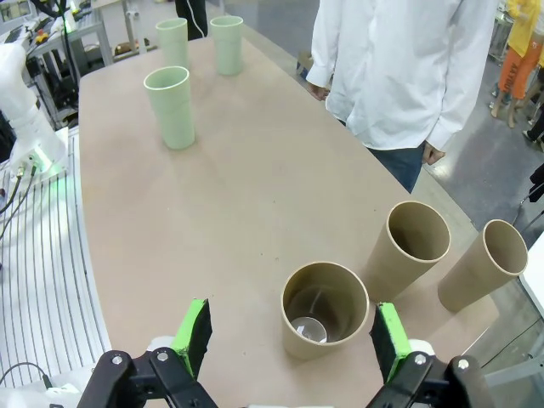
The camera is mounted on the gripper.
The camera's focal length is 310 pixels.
The distance from the surface at (352, 178) to the surface at (42, 331) is seventy-six centimetres.
From the surface at (305, 193) to the surface at (178, 31) it is fifty-seven centimetres.
Of the surface at (178, 31) and the surface at (137, 167), the camera is farther from the surface at (178, 31).
The 3D distance between the surface at (137, 167) and the surface at (498, 189) comes to two hundred thirty-two centimetres.
